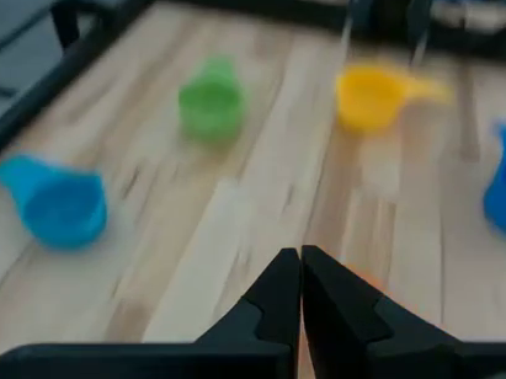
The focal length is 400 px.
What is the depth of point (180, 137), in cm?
43.8
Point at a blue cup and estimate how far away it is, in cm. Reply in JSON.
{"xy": [56, 192], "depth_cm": 34.6}
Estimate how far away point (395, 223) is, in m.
0.38
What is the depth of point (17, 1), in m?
2.34
